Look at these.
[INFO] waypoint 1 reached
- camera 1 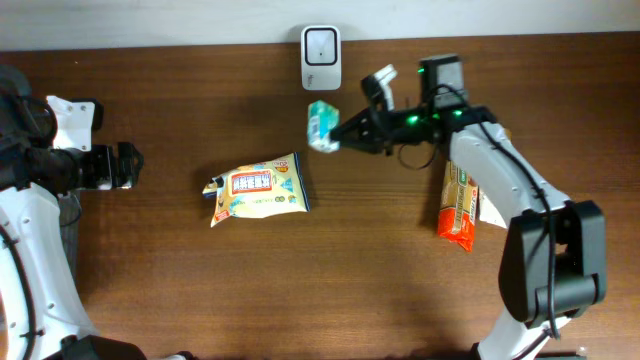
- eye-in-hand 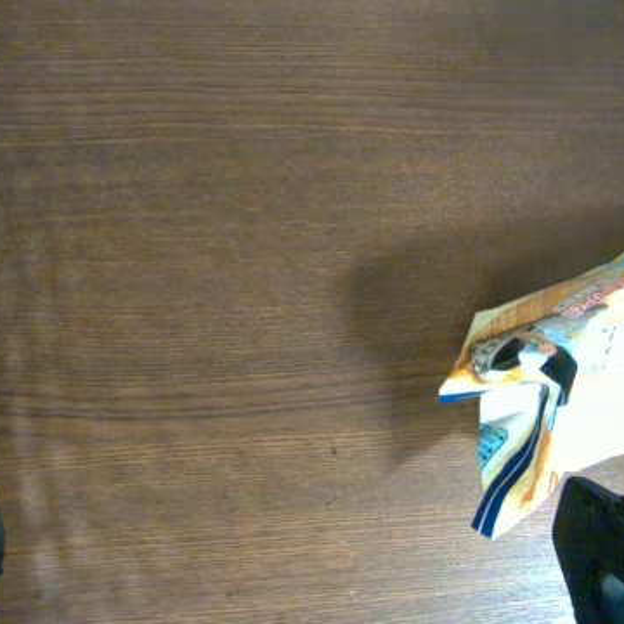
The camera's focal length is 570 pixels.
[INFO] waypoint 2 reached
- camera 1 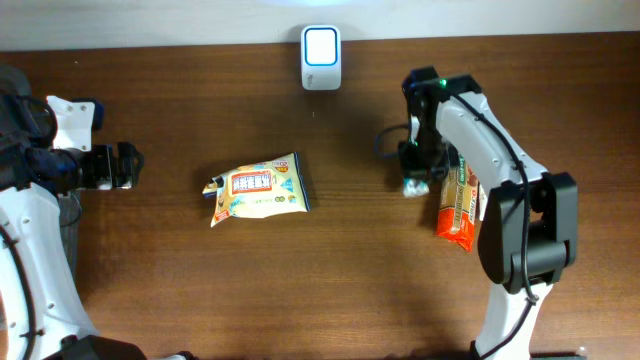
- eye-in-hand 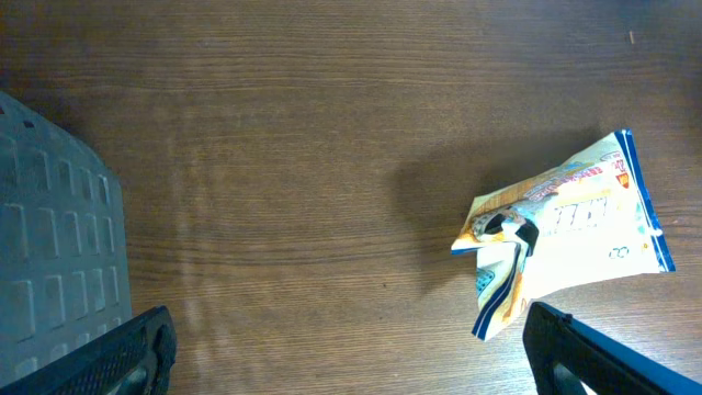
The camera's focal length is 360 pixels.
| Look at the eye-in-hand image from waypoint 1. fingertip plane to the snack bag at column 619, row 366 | 18.4 cm |
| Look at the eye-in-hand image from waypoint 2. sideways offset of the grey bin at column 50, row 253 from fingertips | left: 17.5 cm |
